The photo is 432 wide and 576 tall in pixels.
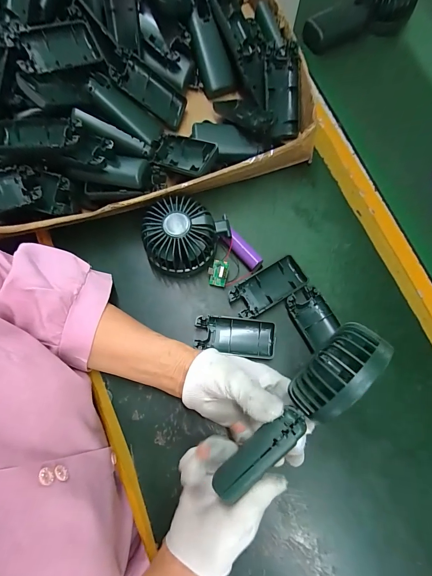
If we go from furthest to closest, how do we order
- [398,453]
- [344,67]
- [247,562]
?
[344,67] → [398,453] → [247,562]

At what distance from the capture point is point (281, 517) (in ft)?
0.91

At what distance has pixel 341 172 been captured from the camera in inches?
17.33

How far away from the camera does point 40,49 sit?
1.364 ft

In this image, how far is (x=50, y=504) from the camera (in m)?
0.19

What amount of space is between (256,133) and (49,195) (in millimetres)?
264

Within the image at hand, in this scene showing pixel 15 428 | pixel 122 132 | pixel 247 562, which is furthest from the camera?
pixel 122 132

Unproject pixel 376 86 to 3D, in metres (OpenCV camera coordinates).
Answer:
(0.262, -0.307, 0.556)

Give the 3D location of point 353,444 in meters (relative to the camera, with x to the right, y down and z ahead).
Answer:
(0.156, 0.180, 0.302)

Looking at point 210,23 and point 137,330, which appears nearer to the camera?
point 137,330

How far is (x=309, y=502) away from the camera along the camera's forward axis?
11.15 inches

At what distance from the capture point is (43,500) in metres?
0.19

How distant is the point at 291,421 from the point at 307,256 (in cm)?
23.1

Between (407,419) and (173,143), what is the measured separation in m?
0.44

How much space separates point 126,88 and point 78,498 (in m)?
0.46

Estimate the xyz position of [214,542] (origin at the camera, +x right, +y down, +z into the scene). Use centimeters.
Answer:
(-0.1, 21.3, 21.0)

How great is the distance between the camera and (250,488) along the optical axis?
21.7 centimetres

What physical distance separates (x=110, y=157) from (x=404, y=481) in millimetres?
496

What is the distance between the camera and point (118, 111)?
0.42m

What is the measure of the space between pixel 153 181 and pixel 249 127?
13.7 cm

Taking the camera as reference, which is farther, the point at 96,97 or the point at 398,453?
the point at 96,97

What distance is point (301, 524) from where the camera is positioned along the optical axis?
0.898 feet

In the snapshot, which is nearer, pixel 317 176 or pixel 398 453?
pixel 398 453
